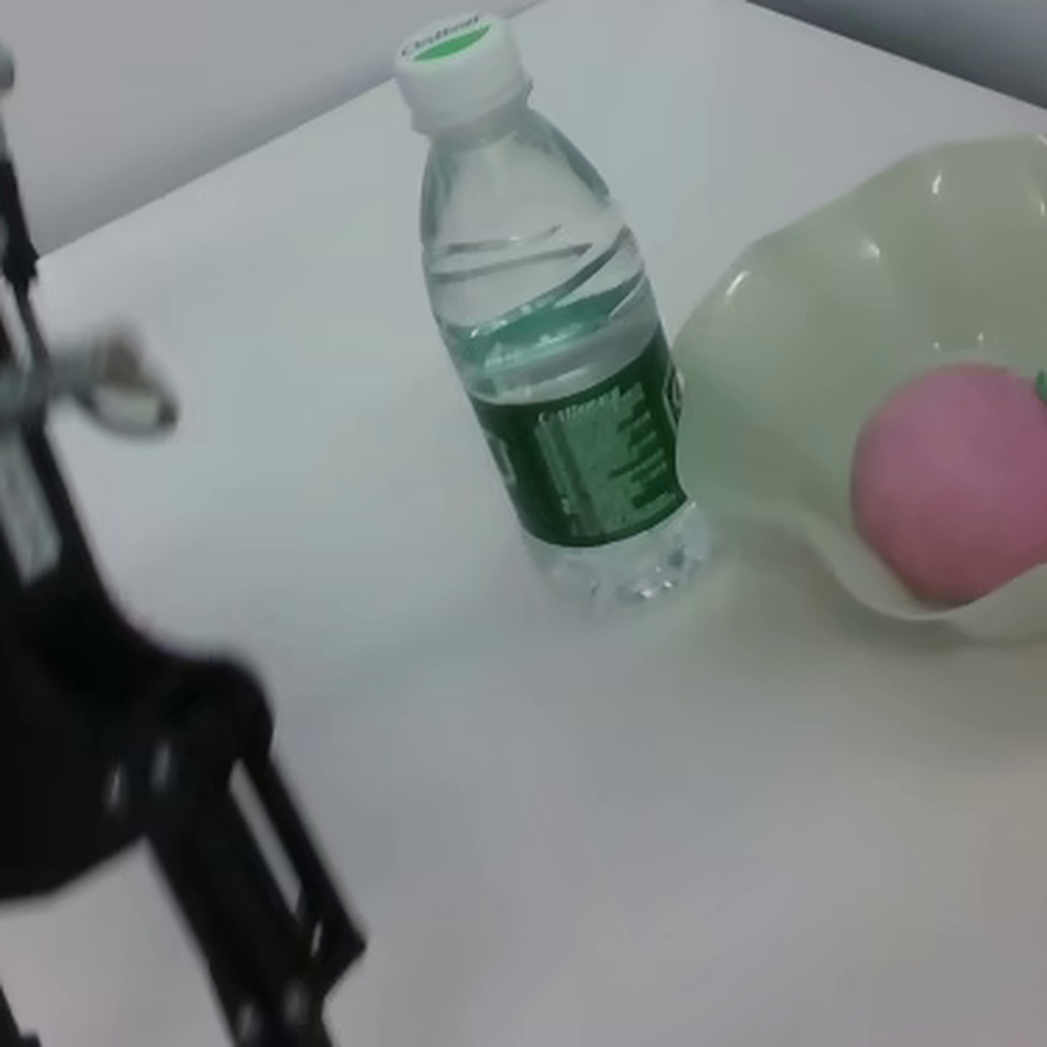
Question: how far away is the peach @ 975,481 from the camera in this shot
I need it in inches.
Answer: Depth: 16.6 inches.

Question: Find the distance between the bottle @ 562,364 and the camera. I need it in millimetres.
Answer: Looks like 454 millimetres.

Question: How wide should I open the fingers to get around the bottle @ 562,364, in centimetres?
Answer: About 5.8 centimetres.

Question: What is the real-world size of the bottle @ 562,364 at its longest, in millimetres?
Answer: I'd say 179 millimetres.

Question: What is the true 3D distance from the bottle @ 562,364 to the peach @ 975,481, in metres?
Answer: Somewhere around 0.110 metres.

